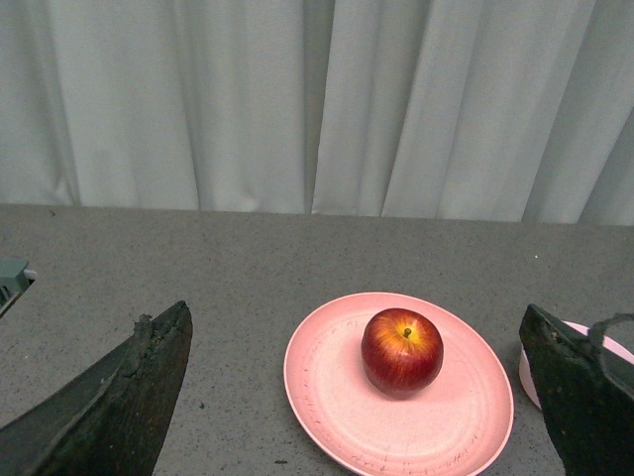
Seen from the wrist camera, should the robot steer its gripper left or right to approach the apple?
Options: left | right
right
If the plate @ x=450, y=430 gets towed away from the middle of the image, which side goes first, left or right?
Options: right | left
right
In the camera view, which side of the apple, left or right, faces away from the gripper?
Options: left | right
right
